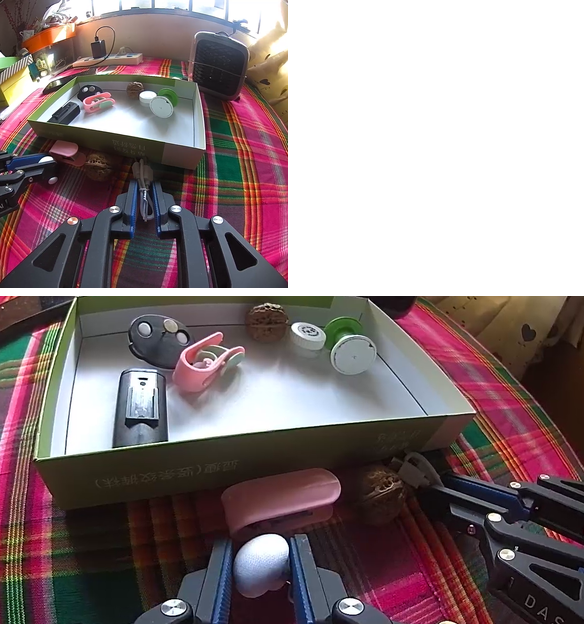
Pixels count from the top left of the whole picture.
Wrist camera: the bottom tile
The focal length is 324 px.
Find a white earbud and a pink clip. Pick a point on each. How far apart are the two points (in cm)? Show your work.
White earbud: at (260, 564), depth ≈ 10.8 cm
Pink clip: at (281, 497), depth ≈ 12.6 cm
Offset across the image ≈ 2.3 cm
Depth offset = 12.6 − 10.8 = 1.8 cm
Straight-line distance = √(offset across the image² + depth offset²) = √(2.3² + 1.8²) = 2.9 cm
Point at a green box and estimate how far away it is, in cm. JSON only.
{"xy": [250, 463], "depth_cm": 13.7}
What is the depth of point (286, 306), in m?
0.239
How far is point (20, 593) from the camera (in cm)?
9.9
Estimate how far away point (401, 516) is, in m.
0.160
